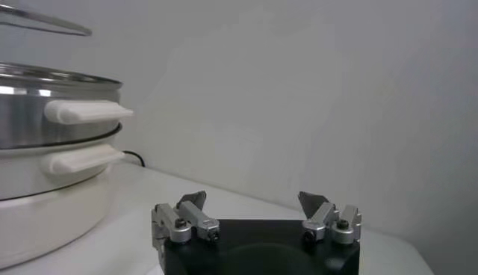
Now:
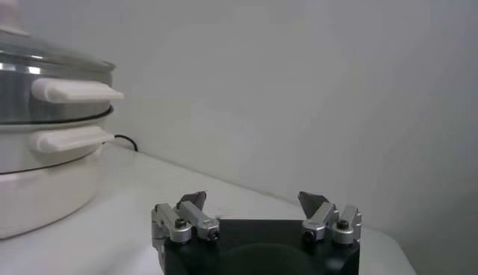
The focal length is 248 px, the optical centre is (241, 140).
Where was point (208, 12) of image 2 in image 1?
[211, 25]
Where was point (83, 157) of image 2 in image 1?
[94, 176]
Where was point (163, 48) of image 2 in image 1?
[167, 62]
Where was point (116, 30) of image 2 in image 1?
[119, 47]
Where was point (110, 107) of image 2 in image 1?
[118, 124]
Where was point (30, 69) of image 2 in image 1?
[41, 91]
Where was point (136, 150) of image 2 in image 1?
[143, 166]
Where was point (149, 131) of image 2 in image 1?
[155, 145]
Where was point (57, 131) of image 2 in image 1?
[68, 152]
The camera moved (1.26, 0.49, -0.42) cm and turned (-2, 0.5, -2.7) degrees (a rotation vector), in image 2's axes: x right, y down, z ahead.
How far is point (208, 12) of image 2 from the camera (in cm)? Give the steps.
Same point in image 1: (211, 25)
Lens distortion: small
With the camera's turn undone = (211, 25) rotated by (2, -0.5, 2.7) degrees = (214, 13)
Shift in x = 214 - 208 = 6 px, too small to triangulate
Depth: about 54.1 cm
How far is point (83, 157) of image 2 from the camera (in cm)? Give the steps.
Same point in image 1: (94, 176)
Lens distortion: small
With the camera's turn undone = (94, 176) rotated by (2, -0.5, 2.7) degrees = (90, 160)
Shift in x = 90 - 83 = 7 px, too small to triangulate
Depth: about 34.2 cm
